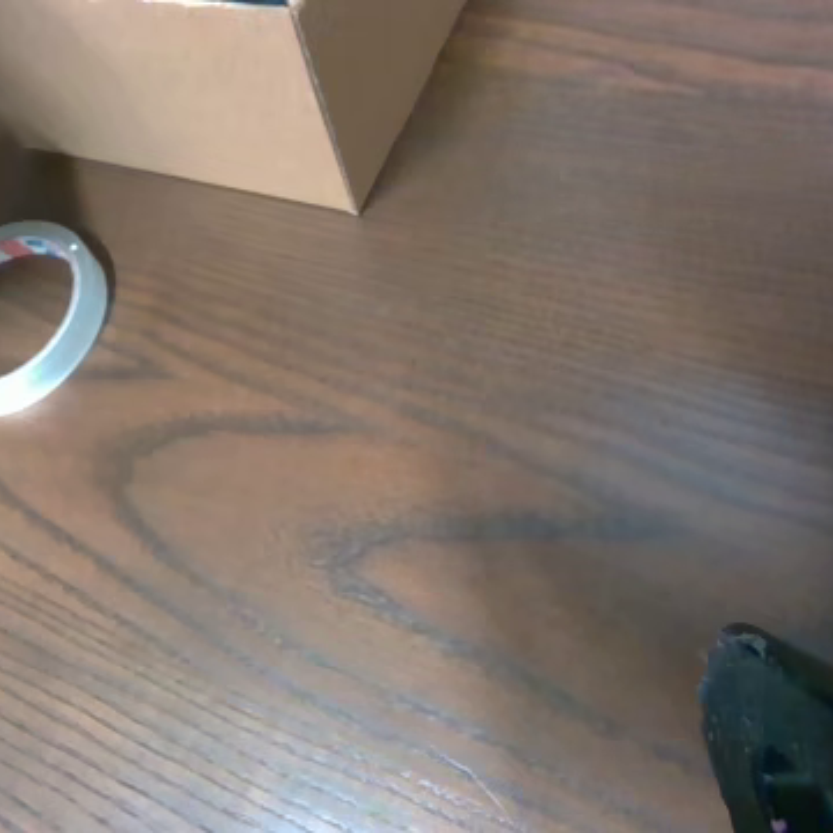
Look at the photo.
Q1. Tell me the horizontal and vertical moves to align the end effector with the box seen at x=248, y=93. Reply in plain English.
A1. 1.2 inches to the left and 2.5 inches up in the gripper's own frame.

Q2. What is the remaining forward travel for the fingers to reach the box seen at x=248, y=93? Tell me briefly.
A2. Looks like 8.9 inches.

